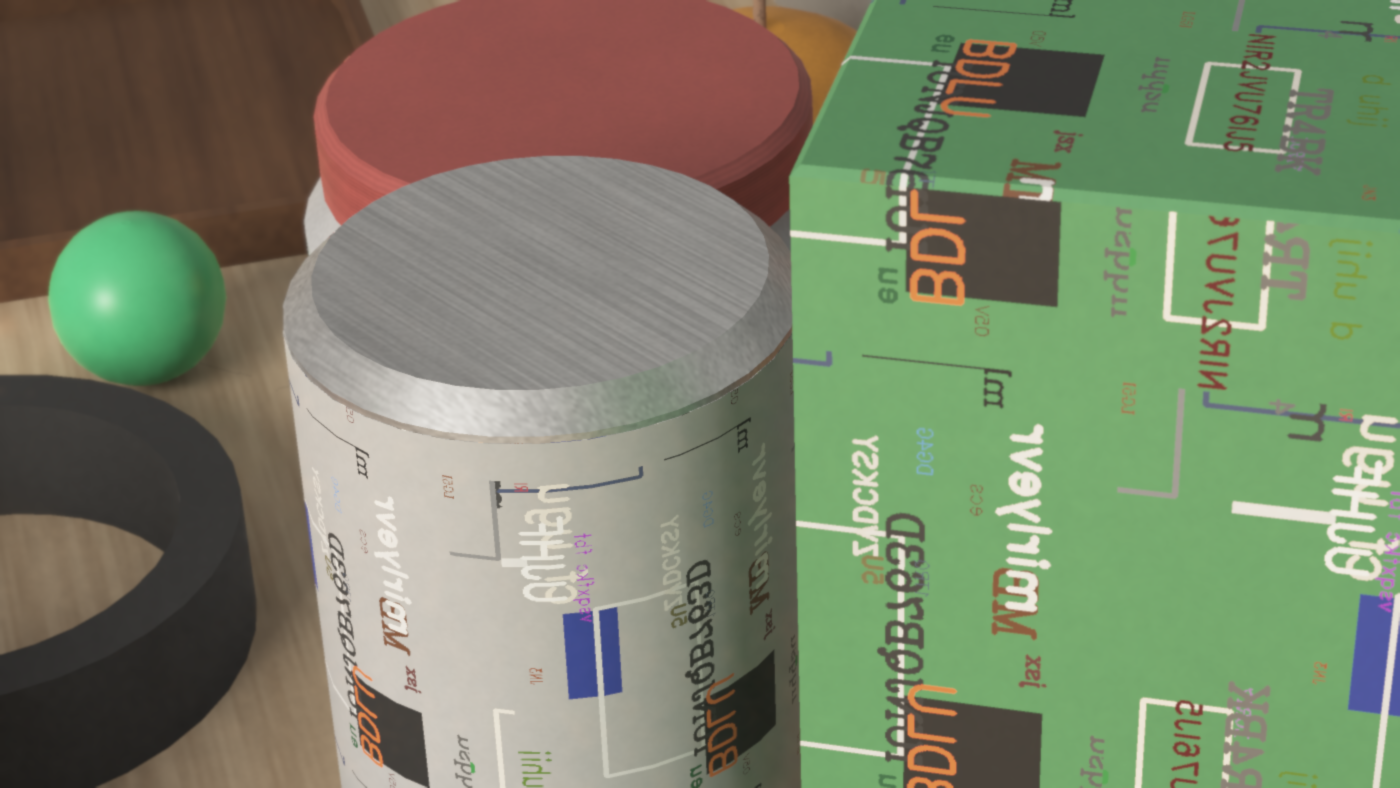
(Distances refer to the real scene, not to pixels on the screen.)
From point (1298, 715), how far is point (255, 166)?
1.366ft

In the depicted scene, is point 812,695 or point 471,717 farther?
point 471,717

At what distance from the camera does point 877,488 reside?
0.27 m

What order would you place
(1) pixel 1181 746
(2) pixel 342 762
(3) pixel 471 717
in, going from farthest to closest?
(2) pixel 342 762 > (3) pixel 471 717 > (1) pixel 1181 746

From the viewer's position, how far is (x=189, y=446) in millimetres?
524

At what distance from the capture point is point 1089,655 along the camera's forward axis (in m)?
0.28

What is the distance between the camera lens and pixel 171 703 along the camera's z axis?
49.0 centimetres

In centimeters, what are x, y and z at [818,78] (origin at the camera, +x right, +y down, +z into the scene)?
(2.2, -5.9, 56.4)

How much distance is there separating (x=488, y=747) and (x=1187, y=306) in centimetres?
15.4

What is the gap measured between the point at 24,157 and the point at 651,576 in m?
0.33

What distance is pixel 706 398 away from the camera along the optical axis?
1.181 ft

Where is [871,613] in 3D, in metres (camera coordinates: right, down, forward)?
(0.016, 0.021, 0.280)

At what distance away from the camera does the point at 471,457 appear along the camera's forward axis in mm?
357

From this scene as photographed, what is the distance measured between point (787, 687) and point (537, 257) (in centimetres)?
6.7

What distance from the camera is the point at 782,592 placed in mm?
389

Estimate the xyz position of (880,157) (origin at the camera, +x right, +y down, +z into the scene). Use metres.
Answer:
(0.015, -0.020, 0.257)

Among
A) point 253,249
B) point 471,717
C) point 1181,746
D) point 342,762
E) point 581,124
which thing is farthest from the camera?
point 253,249

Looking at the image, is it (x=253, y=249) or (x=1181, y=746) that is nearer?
(x=1181, y=746)

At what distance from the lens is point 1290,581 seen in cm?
26.6

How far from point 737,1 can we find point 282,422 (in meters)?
0.20

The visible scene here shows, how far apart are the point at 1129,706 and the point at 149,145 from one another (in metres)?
0.43

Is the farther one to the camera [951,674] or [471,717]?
[471,717]

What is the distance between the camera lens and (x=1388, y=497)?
0.26 metres
